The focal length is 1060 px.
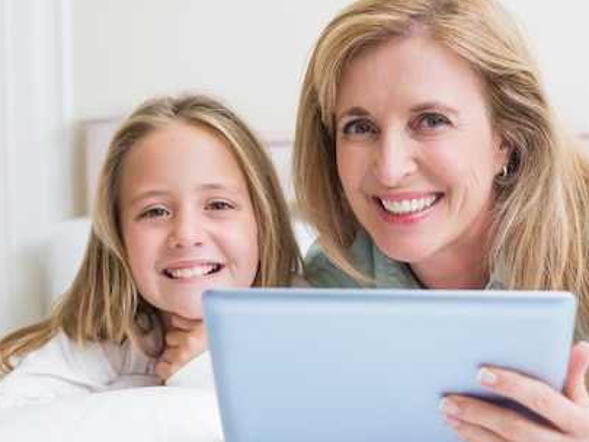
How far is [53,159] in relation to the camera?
2491 millimetres

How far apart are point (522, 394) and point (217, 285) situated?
0.61 metres

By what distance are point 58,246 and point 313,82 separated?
1.04 meters

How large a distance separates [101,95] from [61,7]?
0.21 m

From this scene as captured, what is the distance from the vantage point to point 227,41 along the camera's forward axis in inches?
97.7

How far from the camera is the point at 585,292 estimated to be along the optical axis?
1.16 metres

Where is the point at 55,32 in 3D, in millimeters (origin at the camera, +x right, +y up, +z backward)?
(-550, 435, -2486)

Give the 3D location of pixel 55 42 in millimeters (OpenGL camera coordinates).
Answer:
(-551, 412, -2490)

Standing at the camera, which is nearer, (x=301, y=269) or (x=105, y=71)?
(x=301, y=269)

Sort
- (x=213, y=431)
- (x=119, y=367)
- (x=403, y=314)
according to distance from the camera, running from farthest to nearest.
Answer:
1. (x=119, y=367)
2. (x=213, y=431)
3. (x=403, y=314)

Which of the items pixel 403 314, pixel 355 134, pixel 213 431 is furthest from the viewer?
pixel 355 134

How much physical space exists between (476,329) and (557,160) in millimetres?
469

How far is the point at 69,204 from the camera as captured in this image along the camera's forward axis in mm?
2507

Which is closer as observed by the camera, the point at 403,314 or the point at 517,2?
the point at 403,314

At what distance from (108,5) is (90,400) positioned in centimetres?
163

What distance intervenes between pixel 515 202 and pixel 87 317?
23.4 inches

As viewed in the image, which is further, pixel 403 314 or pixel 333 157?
pixel 333 157

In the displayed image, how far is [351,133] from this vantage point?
1209 millimetres

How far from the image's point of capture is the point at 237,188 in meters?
1.39

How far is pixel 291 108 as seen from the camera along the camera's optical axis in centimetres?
246

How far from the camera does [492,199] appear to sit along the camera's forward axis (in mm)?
1261

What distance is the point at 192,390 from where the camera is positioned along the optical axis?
1075 mm

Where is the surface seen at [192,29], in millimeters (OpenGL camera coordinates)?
(-236, 445, -2488)
